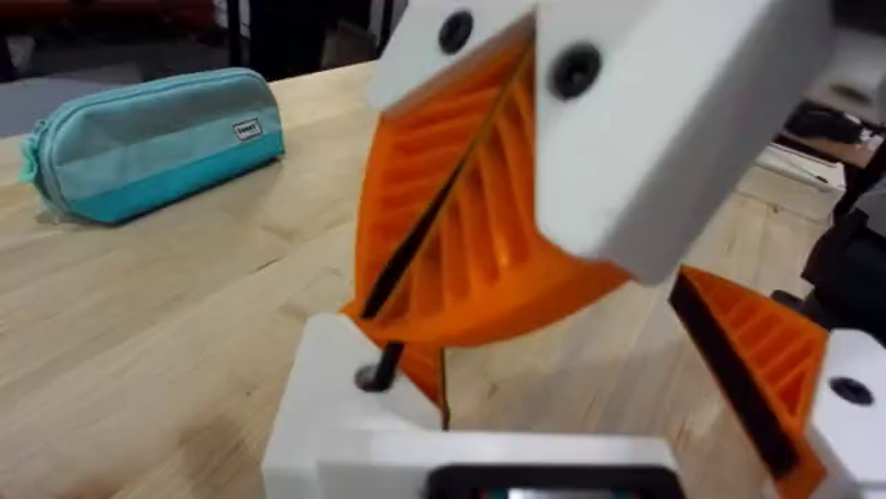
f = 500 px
**Longest visible extent of the teal pouch, in mm?**
217 mm

**Width across the teal pouch, please. [mm]**
101 mm

**What is the true 3D distance from the small white tag at (248,130) to the teal pouch at (150,139), in mm?**
93 mm

**Could you figure out which of the small white tag and the teal pouch is farther away?**
the small white tag

